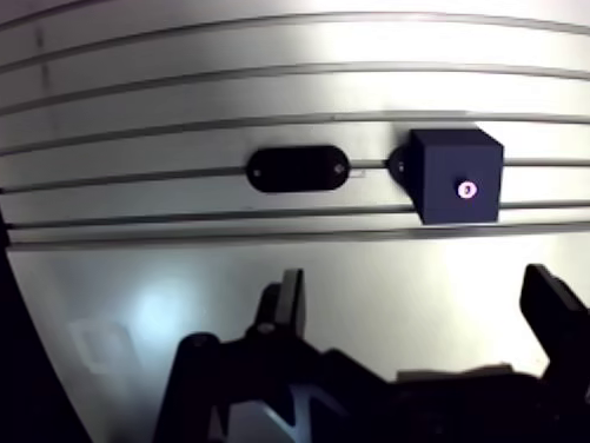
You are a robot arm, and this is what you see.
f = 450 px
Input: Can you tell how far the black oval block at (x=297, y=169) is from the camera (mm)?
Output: 441
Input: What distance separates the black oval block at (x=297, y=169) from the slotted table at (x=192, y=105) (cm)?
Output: 12.6
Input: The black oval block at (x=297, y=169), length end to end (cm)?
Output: 10.5
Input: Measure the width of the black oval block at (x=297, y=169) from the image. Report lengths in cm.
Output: 4.5
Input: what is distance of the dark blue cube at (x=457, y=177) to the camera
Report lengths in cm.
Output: 39.1
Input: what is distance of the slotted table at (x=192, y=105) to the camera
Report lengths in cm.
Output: 42.9
